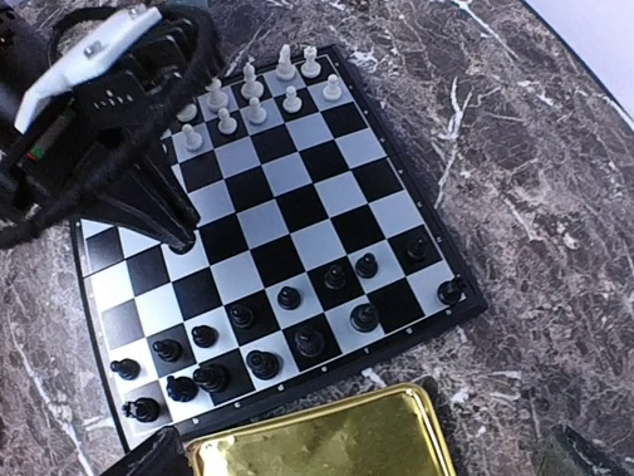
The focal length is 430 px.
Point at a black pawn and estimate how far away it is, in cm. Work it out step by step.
Position in the image: (264, 363)
Opposite edges: (246, 361), (278, 369)
Size in the image = sqrt((278 - 246)^2 + (369 - 361)^2) = 33 px
True size: about 2.1 cm
Distance from the camera = focal length * true size / size in the image = 430 * 2.1 / 33 = 27.4 cm
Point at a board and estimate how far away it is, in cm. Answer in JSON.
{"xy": [296, 194], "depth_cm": 32.4}
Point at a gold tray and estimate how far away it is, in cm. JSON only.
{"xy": [358, 466], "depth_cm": 26.6}
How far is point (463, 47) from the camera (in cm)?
42.4
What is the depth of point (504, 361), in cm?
30.2
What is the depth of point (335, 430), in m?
0.28
